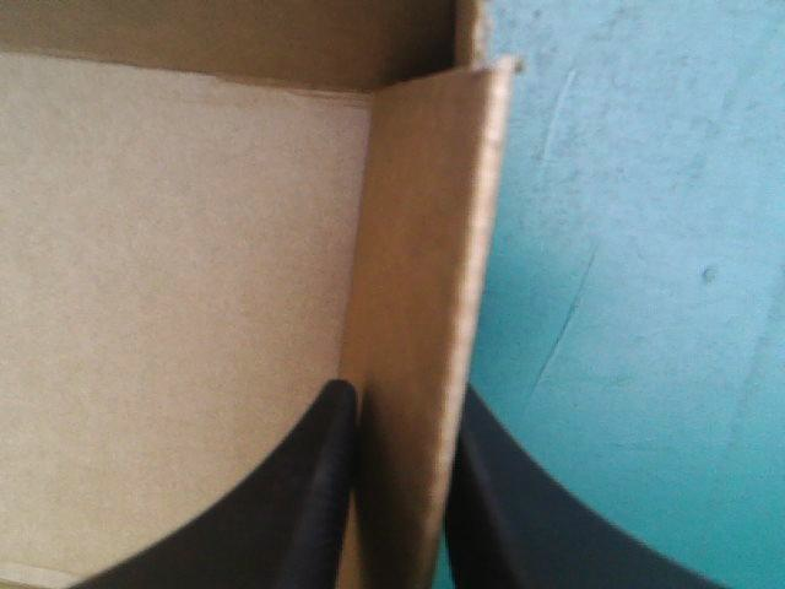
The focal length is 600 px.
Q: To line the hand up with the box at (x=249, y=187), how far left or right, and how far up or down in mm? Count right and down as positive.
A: (-42, -33)
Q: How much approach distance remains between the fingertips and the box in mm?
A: 67
